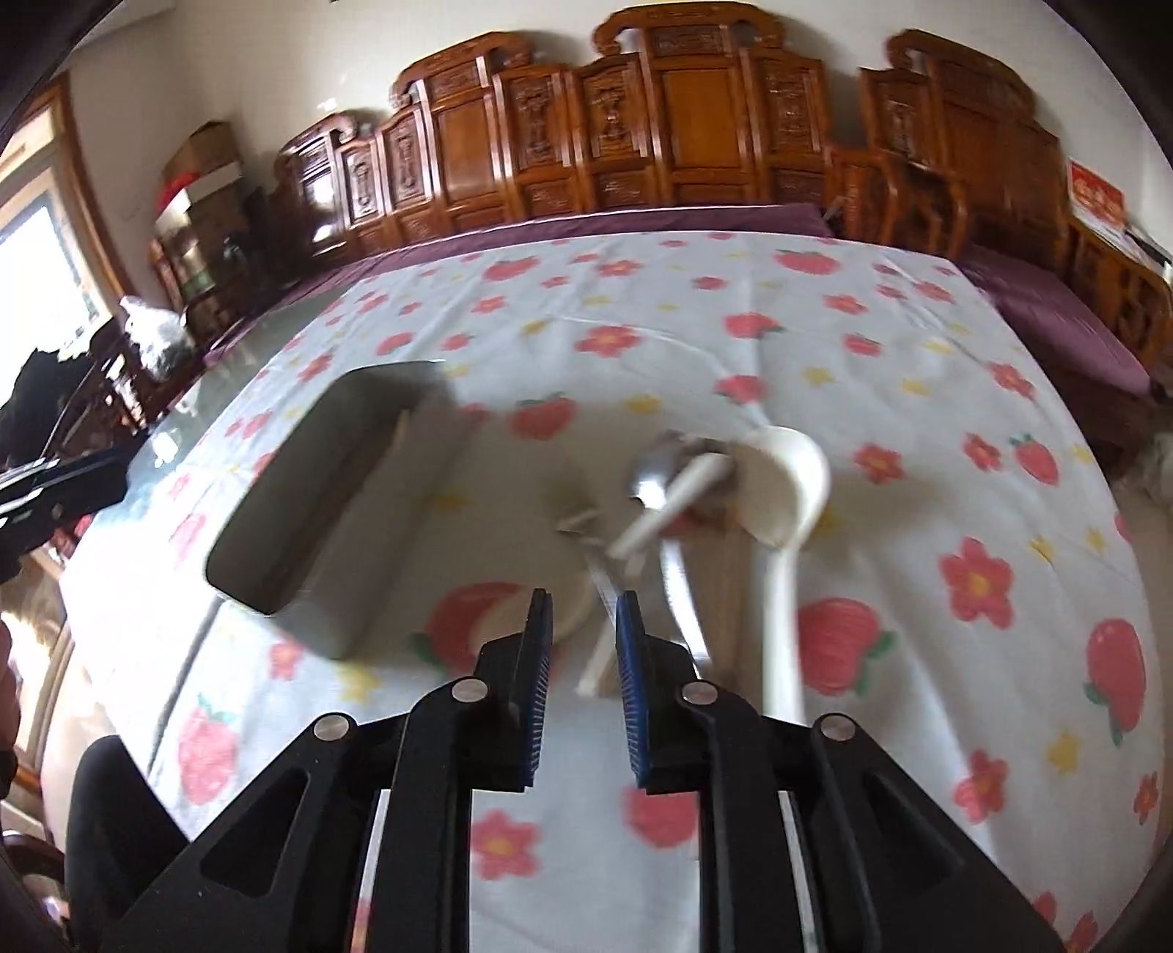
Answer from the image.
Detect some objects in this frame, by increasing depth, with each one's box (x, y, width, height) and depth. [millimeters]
1. white plastic ladle: [731, 427, 100, 297]; 220 mm
2. metal spoon: [629, 430, 98, 245]; 241 mm
3. purple seat cushion: [276, 203, 558, 105]; 806 mm

